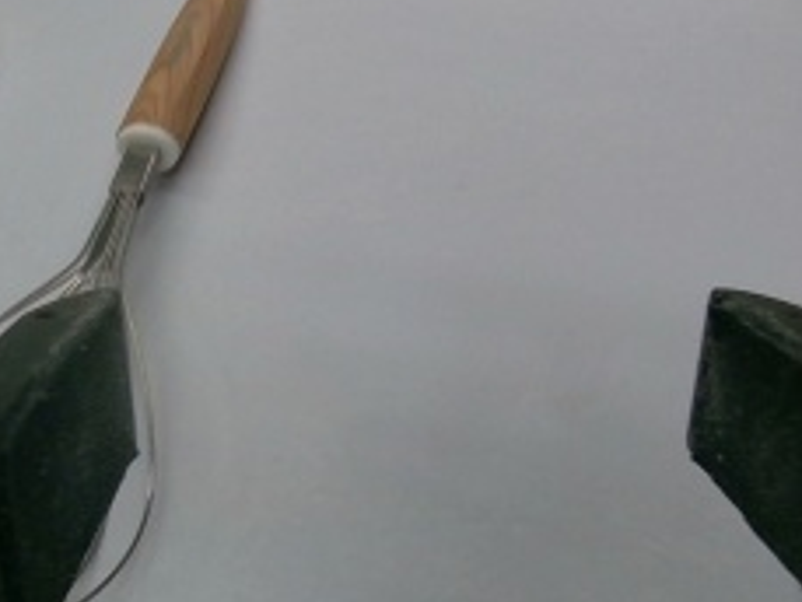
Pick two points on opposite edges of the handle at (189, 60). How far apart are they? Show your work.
Actual span ≈ 2.0 cm
Opposite edges: (161, 45), (214, 73)
Apparent span = sqrt((214 - 161)^2 + (73 - 45)^2) = 60 px
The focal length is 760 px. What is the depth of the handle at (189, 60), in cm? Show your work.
Depth = focal length * actual span / apparent span = 760 * 2.0 / 60 = 25.3 cm
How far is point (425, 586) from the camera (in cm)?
16.2
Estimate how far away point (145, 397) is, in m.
0.198
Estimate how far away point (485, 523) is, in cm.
16.8
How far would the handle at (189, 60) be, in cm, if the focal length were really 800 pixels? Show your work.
Depth = focal length * actual span / apparent span = 800 * 2.0 / 60 = 26.7 cm
